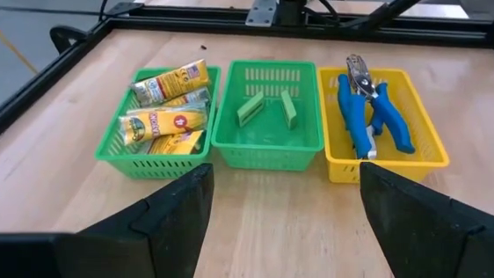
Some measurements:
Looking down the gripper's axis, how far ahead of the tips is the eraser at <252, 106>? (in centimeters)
26.5 centimeters

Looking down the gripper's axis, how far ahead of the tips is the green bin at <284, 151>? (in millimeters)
162 millimeters

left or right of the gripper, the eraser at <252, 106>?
Left

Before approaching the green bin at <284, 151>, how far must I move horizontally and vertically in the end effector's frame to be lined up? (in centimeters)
Right 1.6 centimeters, down 6.9 centimeters

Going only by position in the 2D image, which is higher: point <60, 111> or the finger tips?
Point <60, 111>

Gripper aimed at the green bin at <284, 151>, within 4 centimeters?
No

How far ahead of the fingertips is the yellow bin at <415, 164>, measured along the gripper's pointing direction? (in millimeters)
138 millimeters

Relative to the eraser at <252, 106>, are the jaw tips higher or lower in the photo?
Lower

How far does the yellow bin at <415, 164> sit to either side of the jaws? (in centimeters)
Right 13.6 centimeters

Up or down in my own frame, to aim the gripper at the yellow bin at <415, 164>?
Down

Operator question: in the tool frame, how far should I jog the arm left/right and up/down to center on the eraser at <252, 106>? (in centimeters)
Left 1.8 centimeters, down 5.4 centimeters

